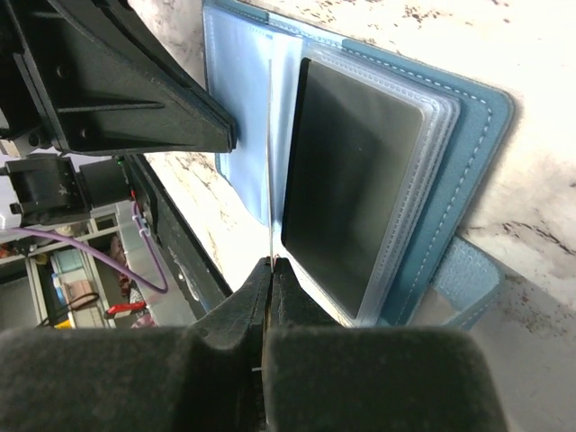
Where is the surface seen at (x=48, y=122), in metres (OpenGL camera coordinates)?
(-0.116, 0.046, -0.166)

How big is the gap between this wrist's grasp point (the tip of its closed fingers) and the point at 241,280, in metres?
0.130

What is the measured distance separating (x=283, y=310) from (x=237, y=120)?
0.114 m

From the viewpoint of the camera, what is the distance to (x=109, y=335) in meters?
0.033

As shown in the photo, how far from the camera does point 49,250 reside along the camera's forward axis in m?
2.386

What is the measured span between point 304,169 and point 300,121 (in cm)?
1.8

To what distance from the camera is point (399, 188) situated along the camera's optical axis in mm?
101

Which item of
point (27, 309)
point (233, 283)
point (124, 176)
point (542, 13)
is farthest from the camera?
point (27, 309)

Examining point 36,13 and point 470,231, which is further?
point 36,13

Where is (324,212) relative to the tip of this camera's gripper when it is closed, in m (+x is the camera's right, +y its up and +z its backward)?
(0.019, 0.022, 0.014)

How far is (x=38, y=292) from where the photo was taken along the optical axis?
227.1cm

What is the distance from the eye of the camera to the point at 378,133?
10.2 centimetres

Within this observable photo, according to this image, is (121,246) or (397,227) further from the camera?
(121,246)

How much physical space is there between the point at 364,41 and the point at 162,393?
0.113 meters

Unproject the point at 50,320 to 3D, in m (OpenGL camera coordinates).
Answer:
(-1.455, -0.620, -2.113)

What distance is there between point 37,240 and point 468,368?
2828mm

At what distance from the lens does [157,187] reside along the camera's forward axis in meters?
0.422

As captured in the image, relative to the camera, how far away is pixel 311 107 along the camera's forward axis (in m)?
0.124

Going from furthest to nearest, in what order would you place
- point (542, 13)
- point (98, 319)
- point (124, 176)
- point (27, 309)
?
1. point (27, 309)
2. point (98, 319)
3. point (124, 176)
4. point (542, 13)

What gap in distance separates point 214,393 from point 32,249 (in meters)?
2.756

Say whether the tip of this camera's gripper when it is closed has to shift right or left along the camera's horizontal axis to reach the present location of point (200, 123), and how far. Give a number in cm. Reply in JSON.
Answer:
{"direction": "left", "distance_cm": 3.8}

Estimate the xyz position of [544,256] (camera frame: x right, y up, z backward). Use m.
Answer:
(0.062, -0.009, -0.086)

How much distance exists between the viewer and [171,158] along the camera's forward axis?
0.332 m

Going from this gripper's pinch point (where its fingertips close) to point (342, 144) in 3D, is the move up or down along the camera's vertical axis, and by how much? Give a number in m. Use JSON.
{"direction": "up", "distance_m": 0.044}

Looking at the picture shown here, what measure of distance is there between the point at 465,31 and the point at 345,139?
0.043m

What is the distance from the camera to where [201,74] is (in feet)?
0.722

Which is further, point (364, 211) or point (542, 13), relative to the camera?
point (364, 211)
